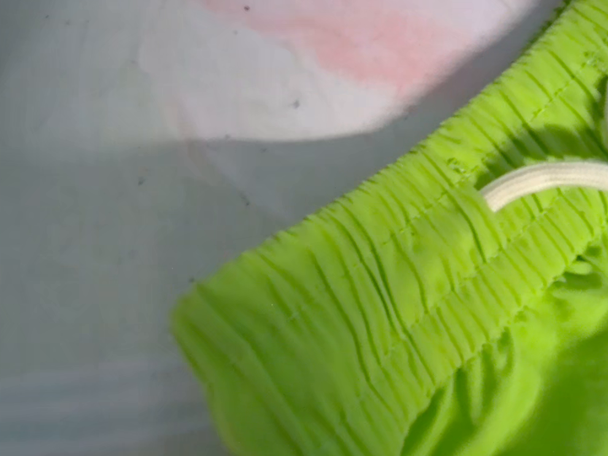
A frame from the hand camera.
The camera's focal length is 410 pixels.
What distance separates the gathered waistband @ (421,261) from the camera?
9.8 cm.
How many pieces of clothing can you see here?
One
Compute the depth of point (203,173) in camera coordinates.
10.8 cm.
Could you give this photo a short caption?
Bright green elastic waistband in sunlight
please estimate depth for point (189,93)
11.0 cm.
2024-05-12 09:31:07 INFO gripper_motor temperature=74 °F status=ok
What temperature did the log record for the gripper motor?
74 °F
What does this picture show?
A close-up of a bright lime-green garment with a gathered elastic waistband and a white drawstring, lying on a pale surface with a pink patch, partly in shadow.
